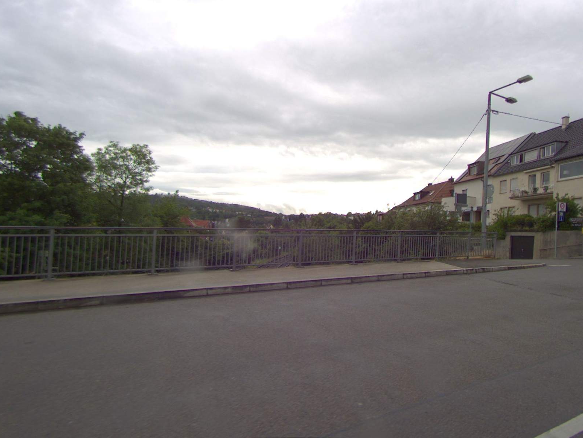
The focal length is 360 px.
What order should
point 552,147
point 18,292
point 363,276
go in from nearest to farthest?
point 18,292 → point 363,276 → point 552,147

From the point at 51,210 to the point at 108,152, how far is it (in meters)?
11.5

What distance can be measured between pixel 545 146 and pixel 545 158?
258 centimetres

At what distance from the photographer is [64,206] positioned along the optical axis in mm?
22966

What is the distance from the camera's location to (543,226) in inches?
1066

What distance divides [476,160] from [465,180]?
9.21 feet

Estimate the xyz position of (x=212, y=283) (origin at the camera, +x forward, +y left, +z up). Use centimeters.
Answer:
(824, 180, -143)

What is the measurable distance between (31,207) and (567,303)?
25.8 metres

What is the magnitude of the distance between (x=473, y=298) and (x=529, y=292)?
1709mm

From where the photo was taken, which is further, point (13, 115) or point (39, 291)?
point (13, 115)

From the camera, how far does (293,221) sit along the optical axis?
56206mm

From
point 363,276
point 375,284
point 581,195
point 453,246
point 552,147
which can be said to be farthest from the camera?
point 552,147

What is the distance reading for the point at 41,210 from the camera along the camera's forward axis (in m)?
22.2

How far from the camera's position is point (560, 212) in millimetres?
24677

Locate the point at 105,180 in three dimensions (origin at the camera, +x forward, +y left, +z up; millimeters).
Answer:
(31758, 16323, 3274)

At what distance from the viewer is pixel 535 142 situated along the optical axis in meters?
39.3

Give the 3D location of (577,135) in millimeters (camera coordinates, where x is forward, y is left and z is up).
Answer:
(33019, -26577, 7380)

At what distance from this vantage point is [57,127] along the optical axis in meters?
23.3

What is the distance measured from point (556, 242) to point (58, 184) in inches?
1334

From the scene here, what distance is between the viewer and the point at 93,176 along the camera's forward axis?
2965cm

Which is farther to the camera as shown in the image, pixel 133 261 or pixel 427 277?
pixel 133 261

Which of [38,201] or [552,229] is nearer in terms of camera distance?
[38,201]

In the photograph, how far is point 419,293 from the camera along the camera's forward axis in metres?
8.06
